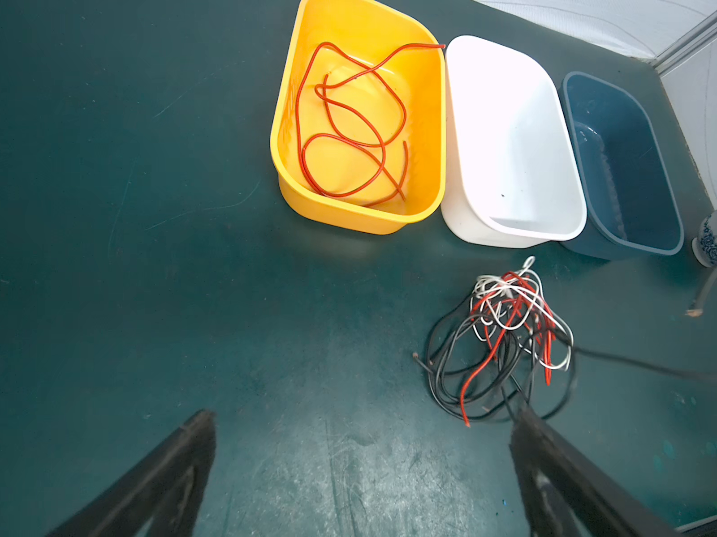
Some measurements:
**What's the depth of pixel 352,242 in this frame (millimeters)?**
I'd say 316 mm.

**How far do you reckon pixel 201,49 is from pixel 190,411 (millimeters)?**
Around 341 mm.

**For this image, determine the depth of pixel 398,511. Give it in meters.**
0.264 m, roughly.

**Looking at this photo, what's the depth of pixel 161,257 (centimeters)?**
Pixel 161,257 sits about 26.1 cm away.

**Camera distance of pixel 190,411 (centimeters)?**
23.9 cm from the camera.

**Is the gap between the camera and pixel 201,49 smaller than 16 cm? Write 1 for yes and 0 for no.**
0

